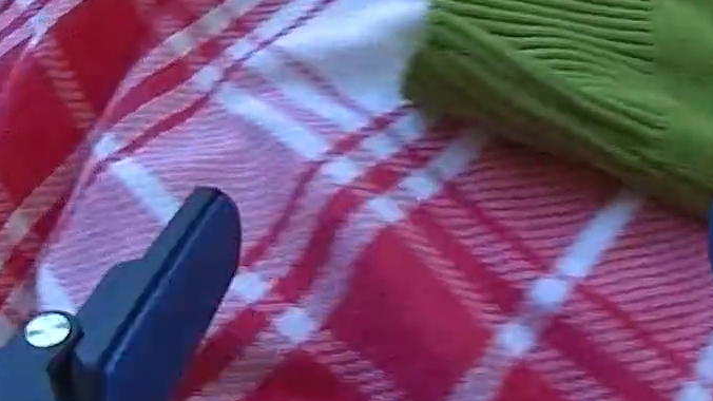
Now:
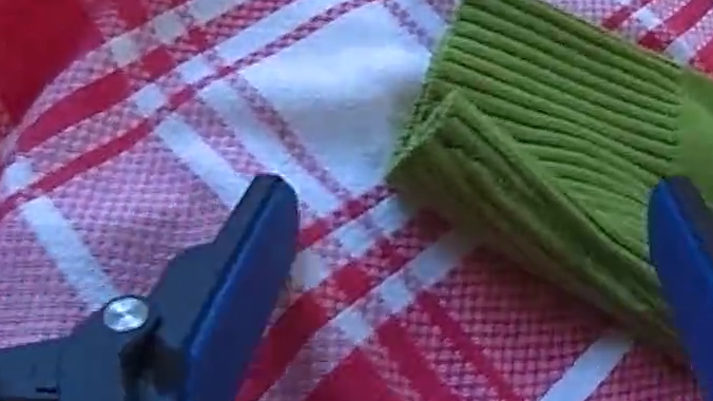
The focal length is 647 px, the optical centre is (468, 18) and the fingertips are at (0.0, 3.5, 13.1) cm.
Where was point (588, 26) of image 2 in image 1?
out of view
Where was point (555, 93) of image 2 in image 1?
[540, 8]
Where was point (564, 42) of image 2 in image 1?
out of view
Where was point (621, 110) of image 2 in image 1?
[601, 12]
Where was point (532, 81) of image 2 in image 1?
[519, 3]
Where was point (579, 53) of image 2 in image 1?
out of view
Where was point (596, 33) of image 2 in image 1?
out of view
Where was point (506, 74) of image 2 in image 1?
[496, 1]
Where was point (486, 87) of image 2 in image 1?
[476, 12]
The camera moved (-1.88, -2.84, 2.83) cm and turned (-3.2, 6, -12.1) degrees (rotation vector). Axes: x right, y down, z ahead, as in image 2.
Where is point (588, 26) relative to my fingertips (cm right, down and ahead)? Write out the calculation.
Same point in image 1: out of view, so can't triangulate
Depth ≈ 16.4 cm
Right of the camera = (x − centre x) × depth / focal length = (588 − 468) × 16.4 / 647 = 3.0 cm
Down from the camera = (y − centre y) × depth / focal length = (26 − 18) × 16.4 / 647 = 0.2 cm
From the fingertips = (right, down, depth) − fingertips = (3.0, 0.2, 16.4) − (0.0, 3.5, 13.1) = (3.0, -3.3, 3.3) cm
Between the fingers? no
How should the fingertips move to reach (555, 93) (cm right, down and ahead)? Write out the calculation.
Same point in image 1: (540, 8)
Lens distortion: small
With the camera's turn undone = (540, 8) rotated by (3.2, -6, 12.1) degrees = (477, -20)
Disparity in y = -20 − 93 = -113 px
Pixels from centre = -20 − 18 = -38 px
Depth = (focal length × move down − pixels from centre × move ahead) / disparity = (647 × (-2.84) − (-38) × 2.83) / (-113) = (-1837.48 − (-107.54)) / (-113) = -1729.94 / (-113) = 15.3 cm
Right of the camera = (x − centre x) × depth / focal length = (555 − 468) × 15.3 / 647 = 2.1 cm
Down from the camera = (y − centre y) × depth / focal length = (93 − 18) × 15.3 / 647 = 1.8 cm
From the fingertips = (right, down, depth) − fingertips = (2.1, 1.8, 15.3) − (0.0, 3.5, 13.1) = (2.1, -1.7, 2.2) cm
Between the fingers? no
